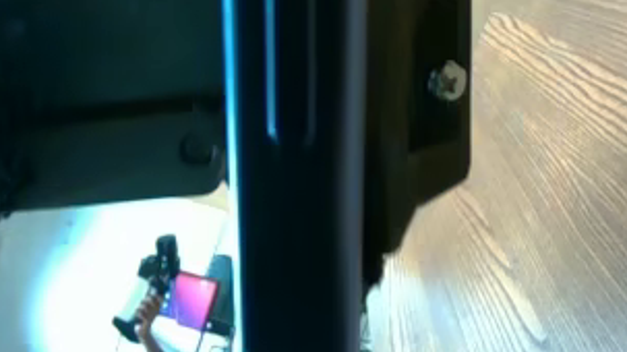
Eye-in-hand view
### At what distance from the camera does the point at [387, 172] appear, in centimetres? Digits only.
13.9

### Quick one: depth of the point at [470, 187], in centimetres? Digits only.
66.7

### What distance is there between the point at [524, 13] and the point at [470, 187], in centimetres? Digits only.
18.6

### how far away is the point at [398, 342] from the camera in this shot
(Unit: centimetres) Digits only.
73.7

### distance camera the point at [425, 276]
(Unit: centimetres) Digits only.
71.6

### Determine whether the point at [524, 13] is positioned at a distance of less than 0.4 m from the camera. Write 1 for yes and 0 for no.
0

